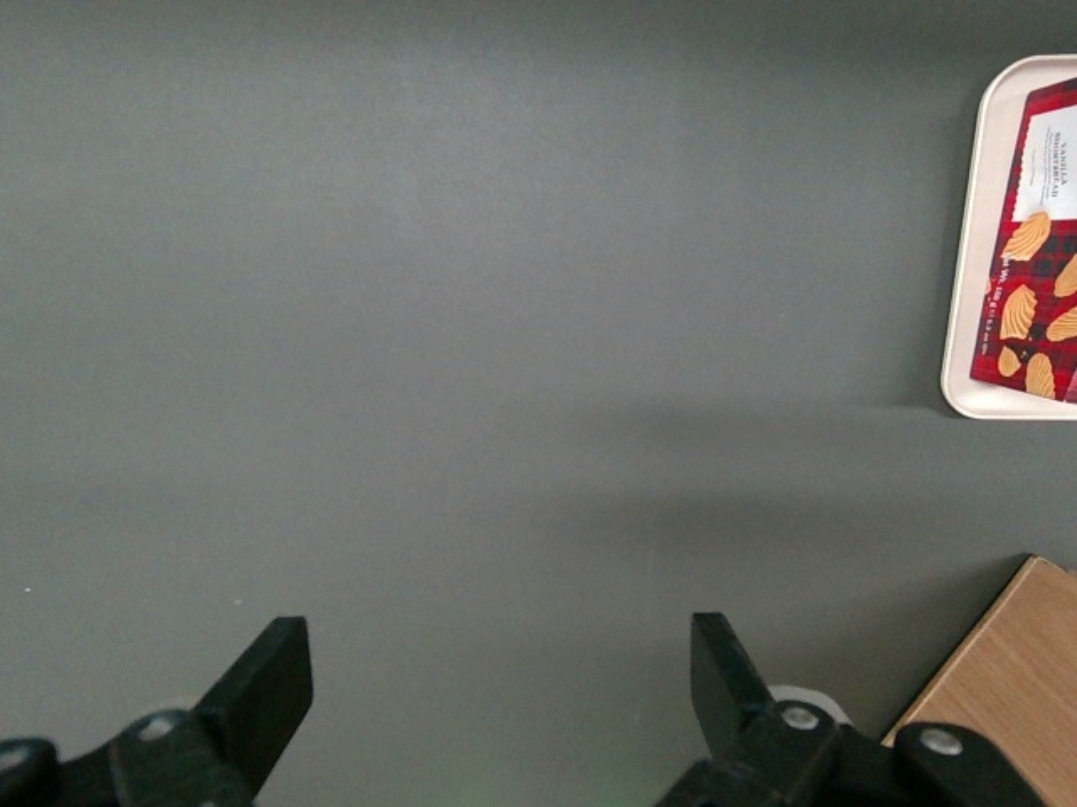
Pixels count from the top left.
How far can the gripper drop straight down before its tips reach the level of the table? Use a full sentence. The tool tip's height over the table is 38.9 cm.
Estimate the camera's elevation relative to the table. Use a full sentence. The camera is 53.5 cm above the table.
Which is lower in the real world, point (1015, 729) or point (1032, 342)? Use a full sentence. The one that's lower is point (1032, 342).
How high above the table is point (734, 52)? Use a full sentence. Measured up from the table, point (734, 52) is at 0.0 cm.
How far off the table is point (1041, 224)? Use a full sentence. Relative to the table, the height of point (1041, 224) is 3.3 cm.
